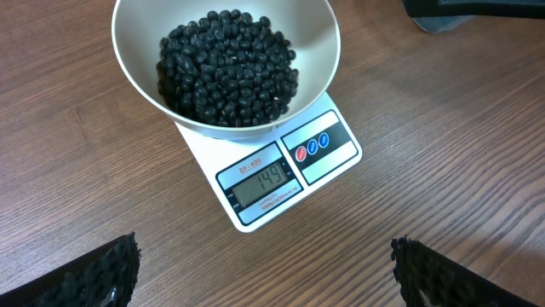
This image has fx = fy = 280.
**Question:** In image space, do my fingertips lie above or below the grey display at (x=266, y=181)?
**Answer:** The fingertips appear below the grey display at (x=266, y=181) in the photo.

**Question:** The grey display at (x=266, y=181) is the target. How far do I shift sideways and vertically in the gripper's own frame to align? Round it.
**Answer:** Go 1 centimetre to the left and 7 centimetres down.

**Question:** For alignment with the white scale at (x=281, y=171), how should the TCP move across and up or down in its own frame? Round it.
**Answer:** The in-plane displacement from the gripper axis to the white scale at (x=281, y=171) amounts to 1 centimetre right and 6 centimetres down.

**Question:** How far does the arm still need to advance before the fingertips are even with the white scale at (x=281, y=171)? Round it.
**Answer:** 16 centimetres along the approach axis.

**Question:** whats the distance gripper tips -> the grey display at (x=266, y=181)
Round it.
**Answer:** I'd put it at 17 centimetres.

